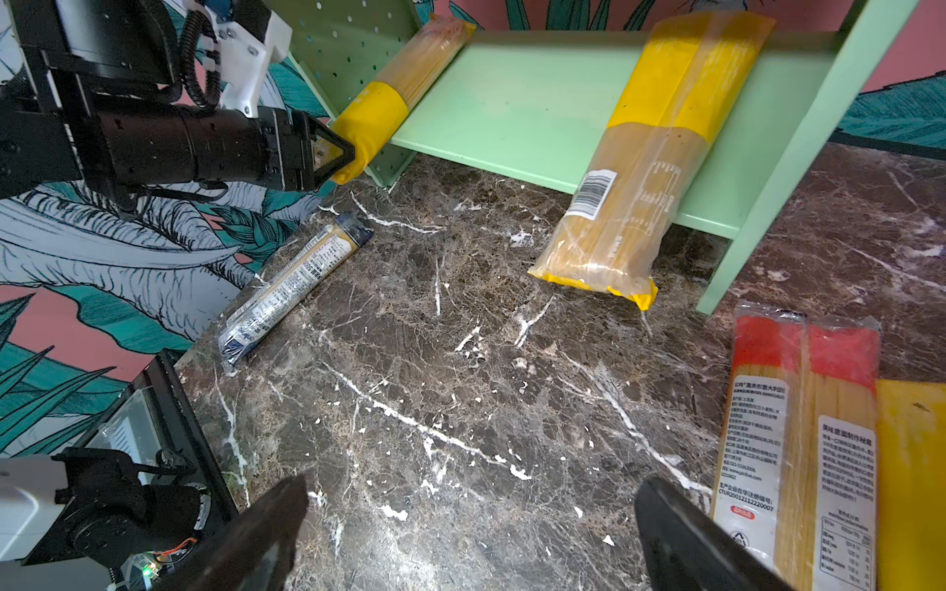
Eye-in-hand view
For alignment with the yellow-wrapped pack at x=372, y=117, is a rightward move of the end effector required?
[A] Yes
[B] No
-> B
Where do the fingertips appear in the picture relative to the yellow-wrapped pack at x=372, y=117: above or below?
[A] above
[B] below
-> B
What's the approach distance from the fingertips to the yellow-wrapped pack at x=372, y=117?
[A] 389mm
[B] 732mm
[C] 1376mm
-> A
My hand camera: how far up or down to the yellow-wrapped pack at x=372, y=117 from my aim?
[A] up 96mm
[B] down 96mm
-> A
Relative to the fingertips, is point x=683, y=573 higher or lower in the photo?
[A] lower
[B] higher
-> A
